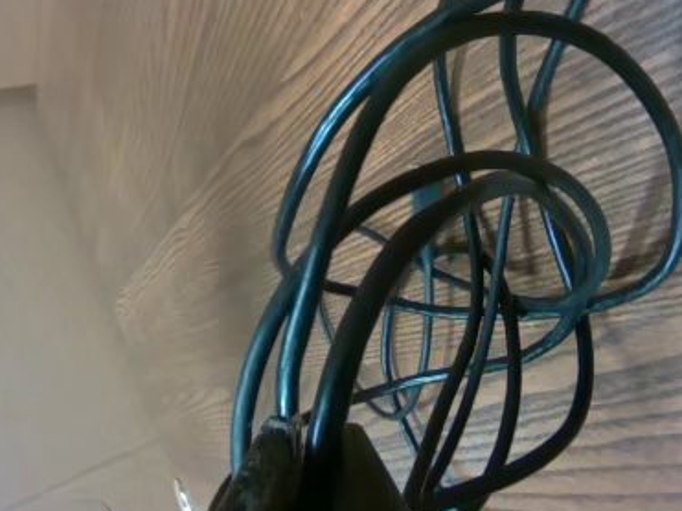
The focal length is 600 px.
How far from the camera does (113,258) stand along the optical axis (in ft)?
2.801

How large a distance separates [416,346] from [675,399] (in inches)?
4.94

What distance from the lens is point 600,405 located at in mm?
215

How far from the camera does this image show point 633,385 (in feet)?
0.661

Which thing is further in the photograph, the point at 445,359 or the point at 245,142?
the point at 245,142

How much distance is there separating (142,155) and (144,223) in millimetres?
96

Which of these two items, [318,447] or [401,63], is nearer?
[318,447]

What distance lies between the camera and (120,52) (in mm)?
535

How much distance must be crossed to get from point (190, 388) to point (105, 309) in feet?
1.155

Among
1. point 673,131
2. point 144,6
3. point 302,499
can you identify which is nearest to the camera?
point 302,499

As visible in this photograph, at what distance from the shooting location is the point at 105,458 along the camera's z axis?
0.933 meters

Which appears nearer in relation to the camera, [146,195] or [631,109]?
[631,109]

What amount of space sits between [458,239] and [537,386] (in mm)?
65

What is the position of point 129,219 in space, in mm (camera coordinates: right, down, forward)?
(-249, -43, 699)

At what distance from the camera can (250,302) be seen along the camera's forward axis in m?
0.459

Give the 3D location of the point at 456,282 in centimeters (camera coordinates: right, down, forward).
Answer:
(4.7, 1.1, 24.6)

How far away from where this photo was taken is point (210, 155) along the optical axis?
0.435 metres

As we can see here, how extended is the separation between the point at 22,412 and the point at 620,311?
932 millimetres

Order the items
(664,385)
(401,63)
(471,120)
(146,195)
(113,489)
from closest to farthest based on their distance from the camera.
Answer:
1. (401,63)
2. (664,385)
3. (471,120)
4. (146,195)
5. (113,489)

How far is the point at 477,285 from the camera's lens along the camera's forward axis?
213 mm

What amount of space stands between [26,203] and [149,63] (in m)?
0.614

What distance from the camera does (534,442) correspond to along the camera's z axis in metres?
0.249

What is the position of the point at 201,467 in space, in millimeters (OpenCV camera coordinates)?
(-186, 282, 802)
